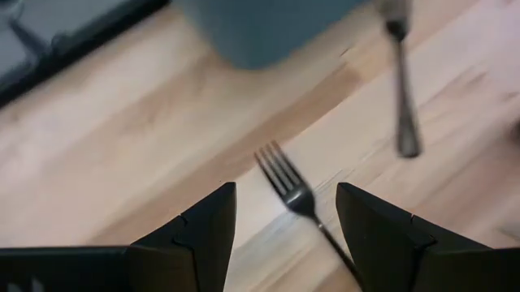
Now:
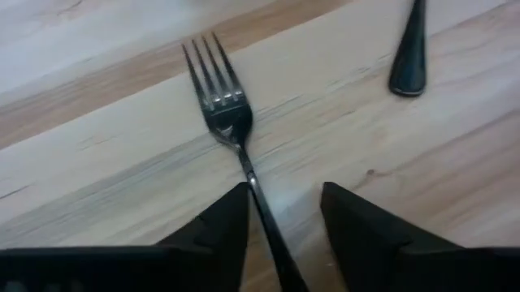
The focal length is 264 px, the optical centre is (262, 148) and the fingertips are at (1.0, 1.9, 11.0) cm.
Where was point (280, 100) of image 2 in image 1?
[331, 173]
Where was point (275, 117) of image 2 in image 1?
[332, 186]
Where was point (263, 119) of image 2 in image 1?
[325, 190]
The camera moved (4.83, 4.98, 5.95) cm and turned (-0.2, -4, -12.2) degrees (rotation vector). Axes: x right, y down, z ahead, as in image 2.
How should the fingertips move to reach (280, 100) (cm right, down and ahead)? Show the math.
Same point in image 1: (331, 173)
Lens distortion: small
Corrected for the turn = (331, 173) rotated by (0.2, 4, 12.2) degrees = (344, 189)
Parallax in y = 189 − 100 = 89 px
Pixels from centre = 189 − 148 = 41 px
Depth = (focal length × move down − pixels from centre × move ahead) / parallax = (264 × 4.98 − 41 × 5.95) / 89 = (1314.72 − 243.95) / 89 = 1070.77 / 89 = 12.0 cm
Right of the camera = (x − centre x) × depth / focal length = (280 − 262) × 12.0 / 264 = 0.8 cm
Down from the camera = (y − centre y) × depth / focal length = (100 − 148) × 12.0 / 264 = -2.2 cm
From the fingertips = (right, down, depth) − fingertips = (0.8, -2.2, 12.0) − (1.0, 1.9, 11.0) = (-0.2, -4.1, 1.0) cm
Is that point where the fingertips would close? no
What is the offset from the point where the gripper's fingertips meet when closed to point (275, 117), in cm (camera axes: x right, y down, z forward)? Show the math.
Same point in image 1: (332, 186)
Lens distortion: small
Corrected for the turn = (332, 186) rotated by (0.2, 4, 12.2) degrees = (342, 202)
Parallax in y = 202 − 117 = 85 px
Pixels from centre = 202 − 148 = 54 px
Depth = (focal length × move down − pixels from centre × move ahead) / parallax = (264 × 4.98 − 54 × 5.95) / 85 = (1314.72 − 321.3) / 85 = 993.42 / 85 = 11.7 cm
Right of the camera = (x − centre x) × depth / focal length = (275 − 262) × 11.7 / 264 = 0.6 cm
Down from the camera = (y − centre y) × depth / focal length = (117 − 148) × 11.7 / 264 = -1.4 cm
From the fingertips = (right, down, depth) − fingertips = (0.6, -1.4, 11.7) − (1.0, 1.9, 11.0) = (-0.4, -3.3, 0.7) cm
Is that point where the fingertips would close? no
